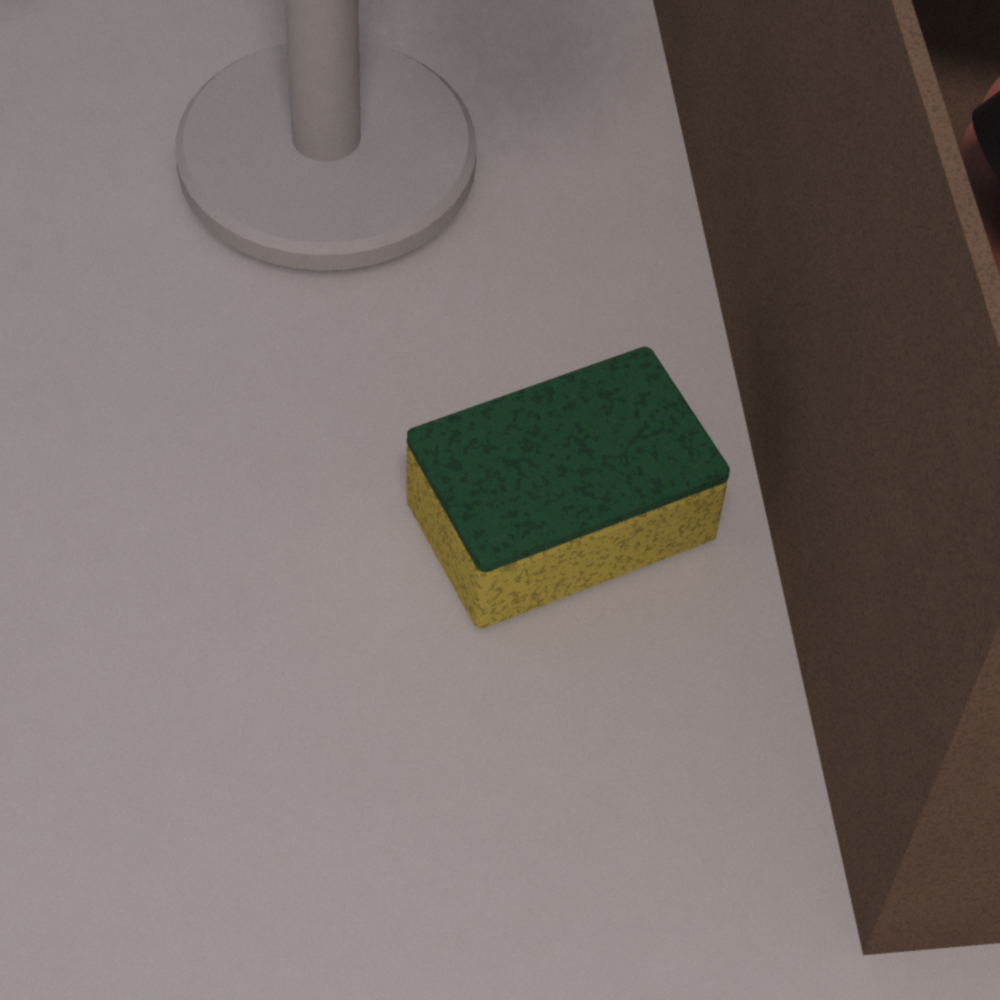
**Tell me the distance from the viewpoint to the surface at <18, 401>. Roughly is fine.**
Estimated at 731 mm.

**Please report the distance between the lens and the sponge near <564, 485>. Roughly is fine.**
672 mm.

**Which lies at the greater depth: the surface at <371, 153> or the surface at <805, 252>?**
The surface at <371, 153> lies farther out.

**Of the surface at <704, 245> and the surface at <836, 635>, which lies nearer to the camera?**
The surface at <836, 635>, it seems.

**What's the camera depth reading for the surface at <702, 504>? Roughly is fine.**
The surface at <702, 504> sits about 685 mm away.

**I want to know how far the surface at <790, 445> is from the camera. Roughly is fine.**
It's 674 mm away.

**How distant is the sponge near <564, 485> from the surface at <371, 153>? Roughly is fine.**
~176 mm

